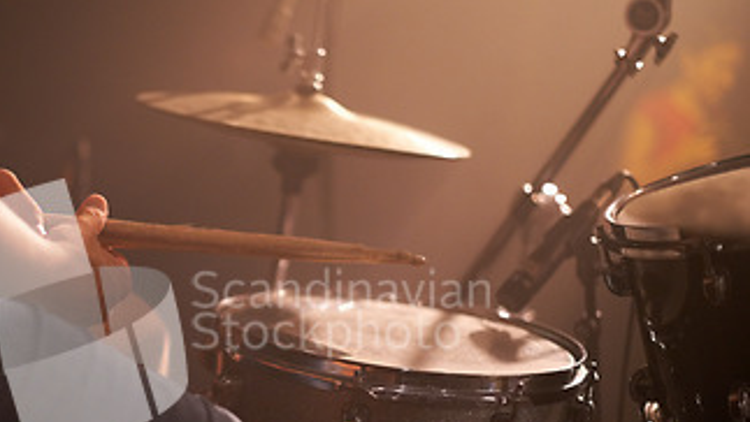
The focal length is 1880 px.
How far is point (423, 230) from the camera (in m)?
2.879
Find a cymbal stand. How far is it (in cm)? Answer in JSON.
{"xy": [623, 68], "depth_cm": 247.7}
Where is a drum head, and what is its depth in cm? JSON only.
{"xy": [395, 335], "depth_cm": 203.0}
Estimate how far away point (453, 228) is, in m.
2.874
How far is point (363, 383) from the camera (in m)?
1.875
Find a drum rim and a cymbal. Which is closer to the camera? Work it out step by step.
Drum rim: at (414, 376), depth ≈ 186.5 cm
Cymbal: at (300, 121), depth ≈ 219.3 cm
Depths: 186.5 < 219.3
Closer: drum rim
